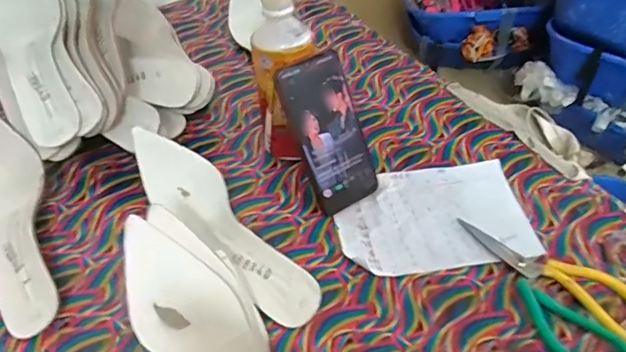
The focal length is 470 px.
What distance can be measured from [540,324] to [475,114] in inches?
11.97

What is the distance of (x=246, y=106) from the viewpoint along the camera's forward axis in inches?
24.93

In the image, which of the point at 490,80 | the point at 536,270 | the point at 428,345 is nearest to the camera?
the point at 428,345

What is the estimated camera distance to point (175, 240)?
0.39 meters

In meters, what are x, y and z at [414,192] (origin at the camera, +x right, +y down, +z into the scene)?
(0.115, 0.019, 0.536)

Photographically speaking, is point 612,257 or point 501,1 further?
point 501,1

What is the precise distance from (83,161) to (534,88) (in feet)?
4.45

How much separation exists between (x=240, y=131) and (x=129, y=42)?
0.18 metres

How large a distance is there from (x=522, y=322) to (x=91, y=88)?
1.629ft

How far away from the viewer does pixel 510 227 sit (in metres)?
0.51

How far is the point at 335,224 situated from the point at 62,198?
306 millimetres

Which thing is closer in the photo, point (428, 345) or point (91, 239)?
point (428, 345)

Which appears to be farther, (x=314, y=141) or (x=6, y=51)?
(x=6, y=51)

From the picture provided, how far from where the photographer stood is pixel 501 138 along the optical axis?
60.7 centimetres

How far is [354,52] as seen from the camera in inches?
28.34

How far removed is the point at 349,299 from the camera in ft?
1.48

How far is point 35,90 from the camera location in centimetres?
50.9

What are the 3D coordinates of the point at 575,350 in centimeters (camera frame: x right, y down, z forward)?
(23.3, 15.5, 41.7)

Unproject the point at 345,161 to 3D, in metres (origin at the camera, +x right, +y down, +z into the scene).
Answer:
(0.035, -0.016, 0.509)

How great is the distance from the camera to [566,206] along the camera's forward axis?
1.755 ft

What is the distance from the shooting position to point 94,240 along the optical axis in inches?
19.30

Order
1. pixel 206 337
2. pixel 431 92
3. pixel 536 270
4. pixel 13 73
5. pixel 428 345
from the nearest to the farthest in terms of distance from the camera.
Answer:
1. pixel 206 337
2. pixel 428 345
3. pixel 536 270
4. pixel 13 73
5. pixel 431 92

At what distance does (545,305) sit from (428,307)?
0.364 ft
